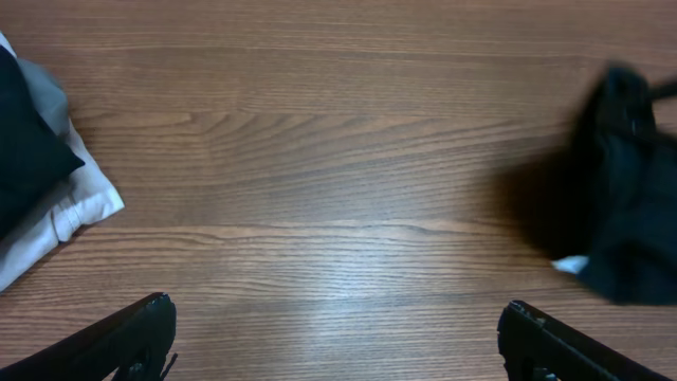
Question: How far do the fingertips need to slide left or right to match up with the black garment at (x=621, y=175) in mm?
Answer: Right by 200 mm

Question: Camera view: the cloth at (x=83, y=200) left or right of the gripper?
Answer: Left

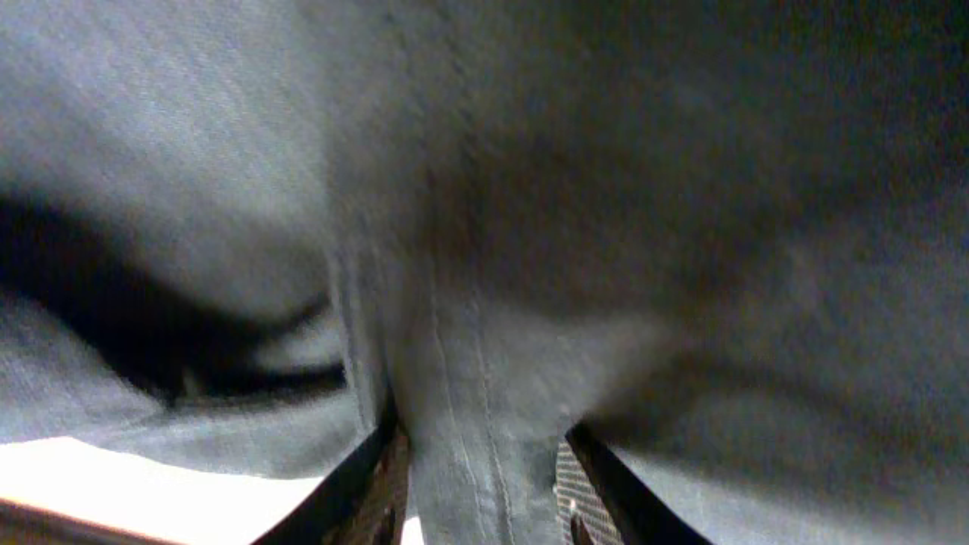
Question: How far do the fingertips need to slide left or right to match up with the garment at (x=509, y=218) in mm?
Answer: Right by 5 mm

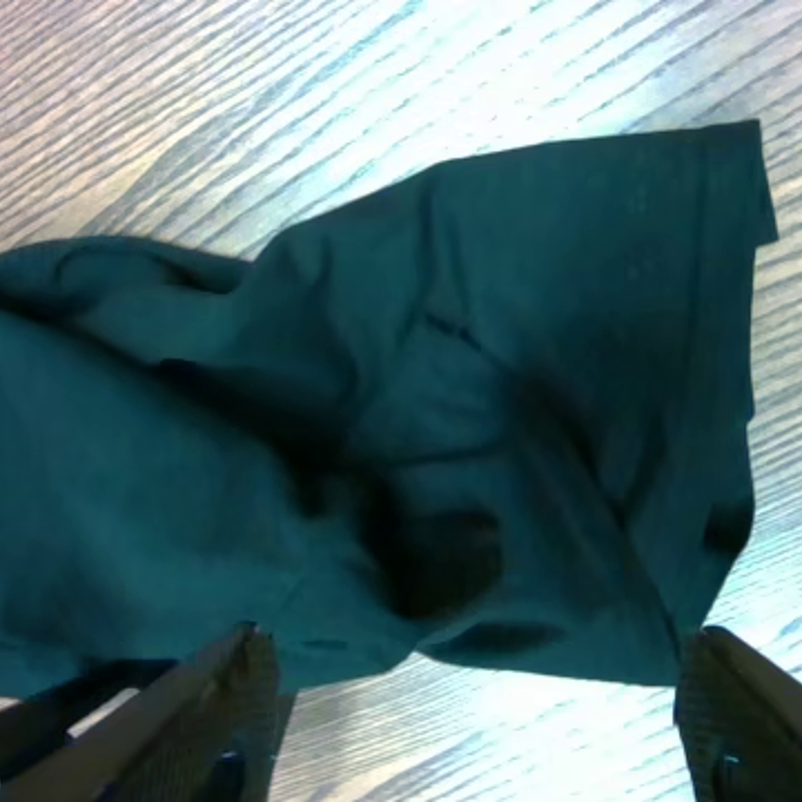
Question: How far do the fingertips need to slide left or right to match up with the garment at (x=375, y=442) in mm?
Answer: Left by 42 mm

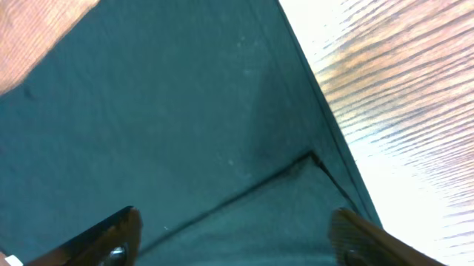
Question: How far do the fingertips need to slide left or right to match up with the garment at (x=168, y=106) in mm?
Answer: Left by 67 mm

